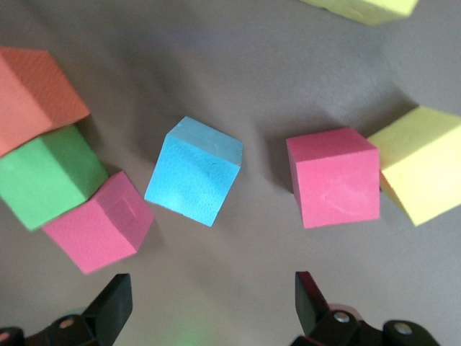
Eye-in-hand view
<question>Is the yellow block @ (420, 145)'s center x pixel coordinate greater than the crimson block @ (104, 231)'s?</question>
<answer>yes</answer>
<question>In this photo, which edge of the crimson block @ (104, 231) faces toward the yellow block @ (420, 145): right or left?</question>
<answer>right</answer>
<question>Rejecting the object shown lower in the frame, which of the crimson block @ (104, 231) or the yellow block @ (420, 145) would be chosen?</question>
<answer>the yellow block</answer>
<question>Which side of the green block @ (52, 173) do I put my fingers on to slide it closer to the gripper, right or left, in the camera view?</question>
<answer>left</answer>
